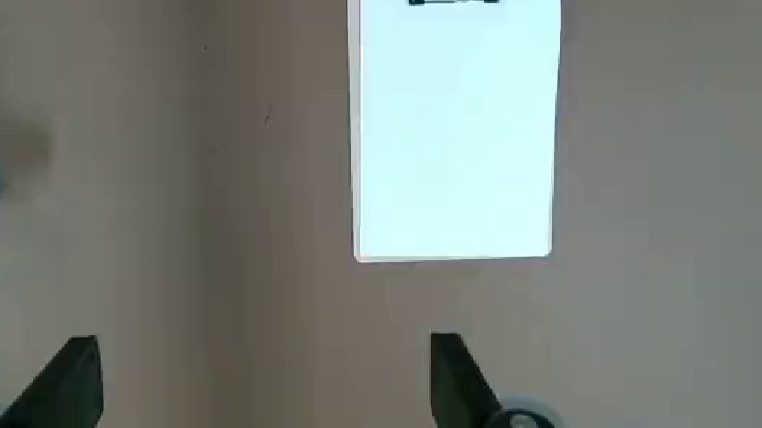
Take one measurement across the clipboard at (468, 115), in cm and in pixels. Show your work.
Physical size ≈ 22.3 cm
Endpoints: (350, 118), (555, 113)
Size in the image = √((555 − 350)² + (118 − 113)²) = 205 px
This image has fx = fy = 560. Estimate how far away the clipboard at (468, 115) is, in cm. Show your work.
Depth = focal length × physical size ÷ size in the image = 560 × 22.3 ÷ 205 = 60.9 cm
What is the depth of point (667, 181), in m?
0.614
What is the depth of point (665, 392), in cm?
64.9
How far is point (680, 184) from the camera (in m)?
0.614
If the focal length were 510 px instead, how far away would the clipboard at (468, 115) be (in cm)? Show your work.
Depth = focal length × physical size ÷ size in the image = 510 × 22.3 ÷ 205 = 55.5 cm
